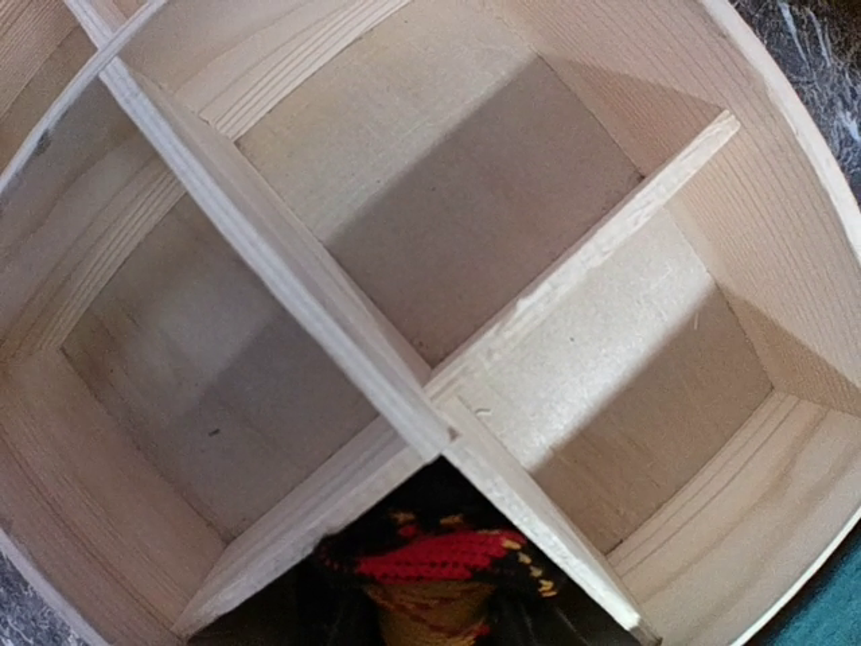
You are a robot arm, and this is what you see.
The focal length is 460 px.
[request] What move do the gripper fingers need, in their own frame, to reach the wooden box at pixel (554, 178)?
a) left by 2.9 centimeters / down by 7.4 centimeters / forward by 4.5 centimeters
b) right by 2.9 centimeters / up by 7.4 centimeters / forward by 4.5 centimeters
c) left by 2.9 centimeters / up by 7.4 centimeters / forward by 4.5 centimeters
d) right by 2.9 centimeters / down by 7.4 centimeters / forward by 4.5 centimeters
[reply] b) right by 2.9 centimeters / up by 7.4 centimeters / forward by 4.5 centimeters
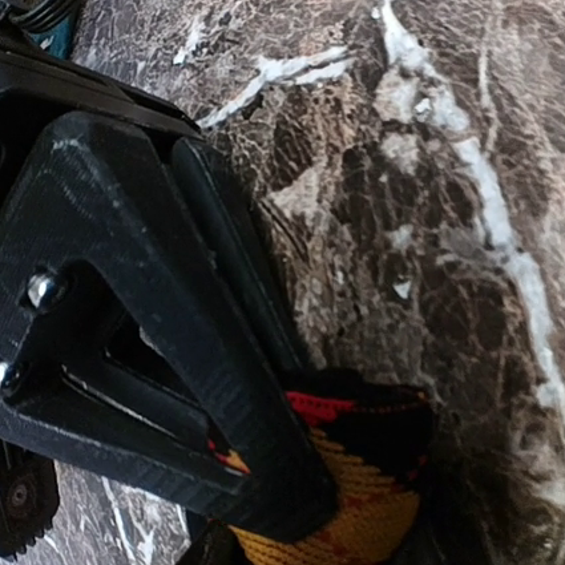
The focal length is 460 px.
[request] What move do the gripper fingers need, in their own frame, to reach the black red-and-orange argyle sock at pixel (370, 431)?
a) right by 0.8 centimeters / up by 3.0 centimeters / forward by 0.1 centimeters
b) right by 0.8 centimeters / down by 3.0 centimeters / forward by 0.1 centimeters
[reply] a) right by 0.8 centimeters / up by 3.0 centimeters / forward by 0.1 centimeters
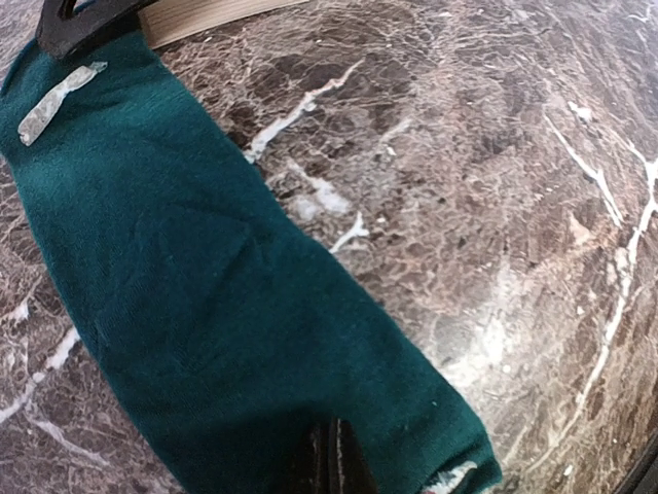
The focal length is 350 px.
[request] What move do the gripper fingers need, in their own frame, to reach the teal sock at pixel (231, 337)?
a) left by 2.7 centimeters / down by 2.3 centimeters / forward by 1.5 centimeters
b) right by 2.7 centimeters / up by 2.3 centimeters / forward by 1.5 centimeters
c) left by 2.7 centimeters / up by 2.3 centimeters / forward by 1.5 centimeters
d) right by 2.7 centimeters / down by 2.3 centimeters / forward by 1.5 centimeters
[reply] c) left by 2.7 centimeters / up by 2.3 centimeters / forward by 1.5 centimeters
